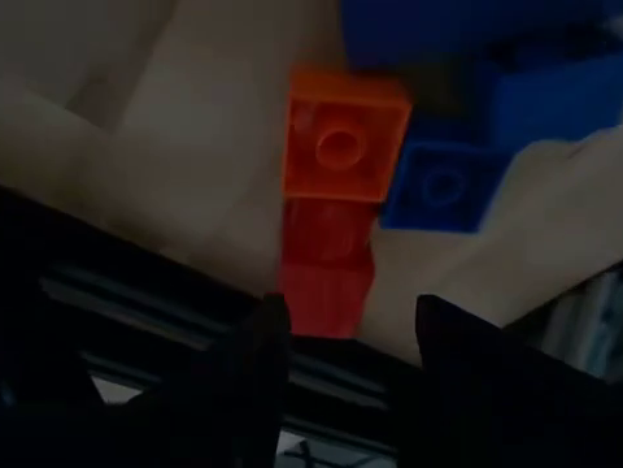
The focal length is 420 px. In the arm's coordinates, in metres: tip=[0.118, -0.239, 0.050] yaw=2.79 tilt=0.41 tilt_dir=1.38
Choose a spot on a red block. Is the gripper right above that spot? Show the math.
Red block: pixel (329, 272)
Going straight down, the gripper lands at: (343, 227)
Error right in the picture ≈ -0.005 m
Error up in the picture ≈ -0.016 m
Picture right, in the arm's axes = (cos(yaw), sin(yaw)) = (cos(2.79), sin(2.79)) = (-0.939, 0.344)
Picture up, in the arm's axes = (-sin(yaw), cos(yaw)) = (-0.344, -0.939)
Move = error right × picture right + error up × picture up = -0.005 × (-0.939, 0.344) + (-0.016) × (-0.344, -0.939) = (0.010, 0.013) m
New position = tip + move = (0.118, -0.239) + (0.010, 0.013) = (0.128, -0.226) m
Length of the move = √(0.010² + 0.013²) = 0.016 m
Lined up (within 0.02 m)? 0.016 < 0.02, so yes
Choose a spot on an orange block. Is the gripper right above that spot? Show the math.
Orange block: pixel (348, 109)
Going straight down, the gripper lands at: (343, 227)
Error right in the picture ≈ 0.001 m
Error up in the picture ≈ 0.038 m
Picture right, in the arm's axes = (cos(yaw), sin(yaw)) = (cos(2.79), sin(2.79)) = (-0.939, 0.344)
Picture up, in the arm's axes = (-sin(yaw), cos(yaw)) = (-0.344, -0.939)
Move = error right × picture right + error up × picture up = 0.001 × (-0.939, 0.344) + 0.038 × (-0.344, -0.939) = (-0.014, -0.035) m
New position = tip + move = (0.118, -0.239) + (-0.014, -0.035) = (0.104, -0.274) m
Length of the move = √((-0.014)² + (-0.035)²) = 0.038 m
Lined up (within 0.02 m)? 0.038 ≥ 0.02, so no
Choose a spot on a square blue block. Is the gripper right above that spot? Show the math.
Square blue block: pixel (550, 82)
Going straight down, the gripper lands at: (343, 227)
Error right in the picture ≈ 0.046 m
Error up in the picture ≈ 0.048 m
Picture right, in the arm's axes = (cos(yaw), sin(yaw)) = (cos(2.79), sin(2.79)) = (-0.939, 0.344)
Picture up, in the arm's axes = (-sin(yaw), cos(yaw)) = (-0.344, -0.939)
Move = error right × picture right + error up × picture up = 0.046 × (-0.939, 0.344) + 0.048 × (-0.344, -0.939) = (-0.060, -0.029) m
New position = tip + move = (0.118, -0.239) + (-0.060, -0.029) = (0.058, -0.268) m
Length of the move = √((-0.060)² + (-0.029)²) = 0.067 m
Lined up (within 0.02 m)? 0.067 ≥ 0.02, so no
